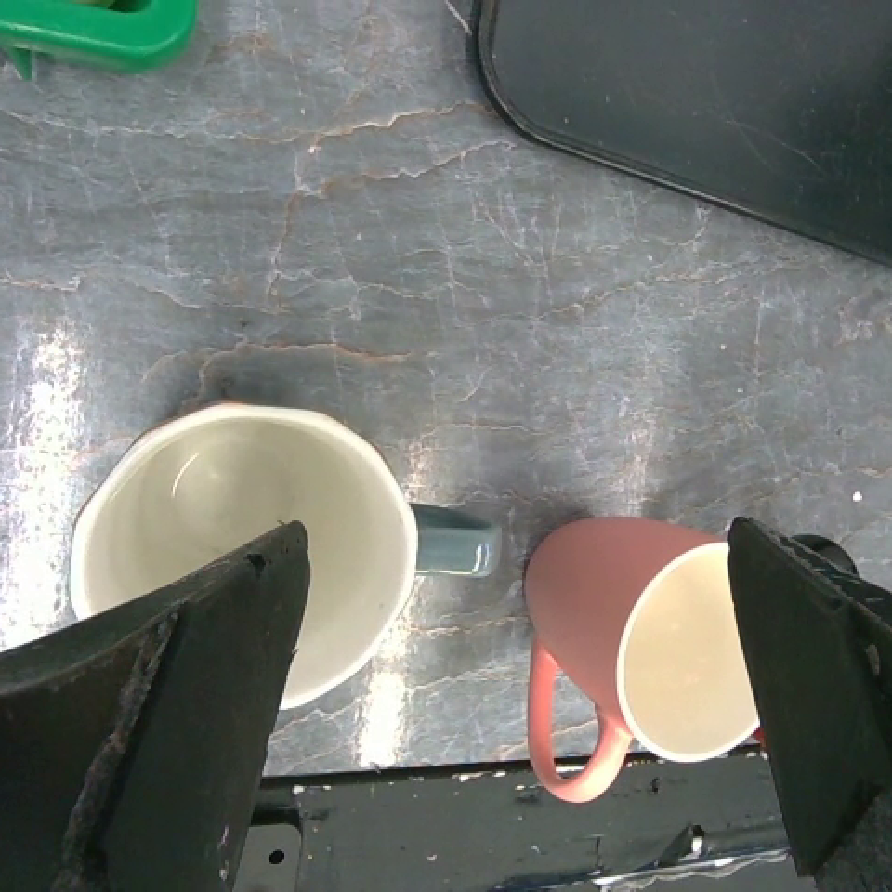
Imagine arms parked at each side of the frame. Which arm, left or right, would need to stretch less to reach the green basket near (129, 36)?
A. right B. left
Answer:
B
Suppose the planner flips the frame vertically. Which side, right or left, holds the pink mug?
A. right B. left
Answer:
A
